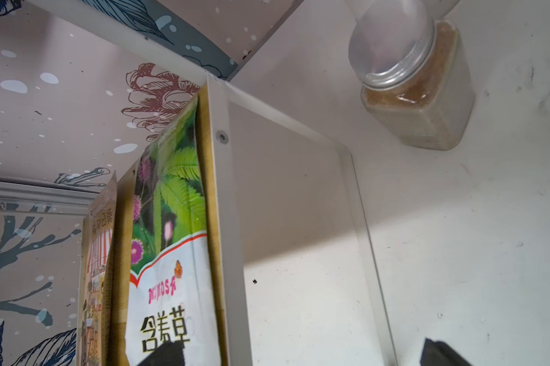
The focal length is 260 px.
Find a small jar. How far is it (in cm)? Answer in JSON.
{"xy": [406, 56], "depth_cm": 12.5}
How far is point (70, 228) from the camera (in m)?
0.72
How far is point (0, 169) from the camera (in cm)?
60.8
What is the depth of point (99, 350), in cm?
22.0
